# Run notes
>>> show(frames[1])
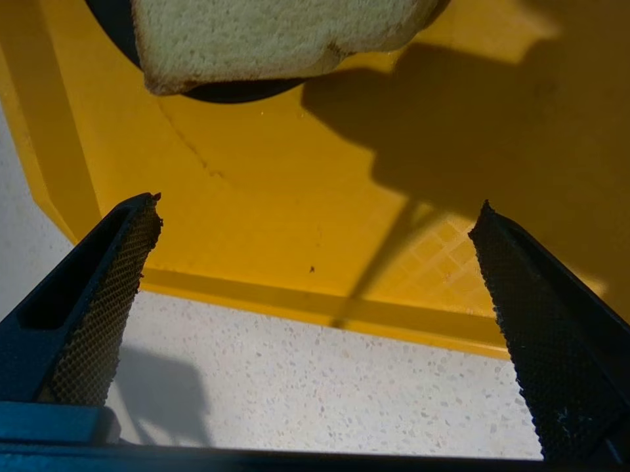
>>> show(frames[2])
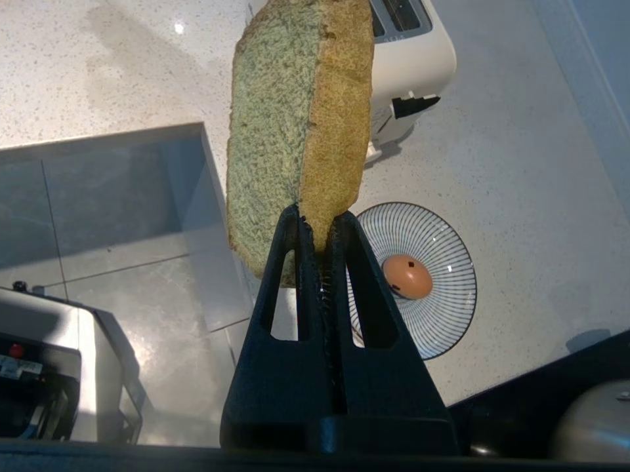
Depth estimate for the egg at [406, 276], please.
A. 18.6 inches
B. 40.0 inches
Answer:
A
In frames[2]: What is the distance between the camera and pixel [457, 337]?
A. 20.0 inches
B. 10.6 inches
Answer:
A
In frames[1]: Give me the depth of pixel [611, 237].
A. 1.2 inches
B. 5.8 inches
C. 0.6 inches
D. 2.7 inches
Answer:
B
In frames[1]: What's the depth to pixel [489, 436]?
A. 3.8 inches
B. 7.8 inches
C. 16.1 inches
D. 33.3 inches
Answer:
B
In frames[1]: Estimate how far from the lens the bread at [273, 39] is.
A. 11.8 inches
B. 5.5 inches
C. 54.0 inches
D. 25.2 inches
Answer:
B
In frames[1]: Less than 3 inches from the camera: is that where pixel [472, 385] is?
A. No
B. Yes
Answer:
A
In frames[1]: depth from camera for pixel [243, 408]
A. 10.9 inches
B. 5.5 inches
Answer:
A
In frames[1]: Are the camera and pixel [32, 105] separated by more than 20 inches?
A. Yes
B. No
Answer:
B
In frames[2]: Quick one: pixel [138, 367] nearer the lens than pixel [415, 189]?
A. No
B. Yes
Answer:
A
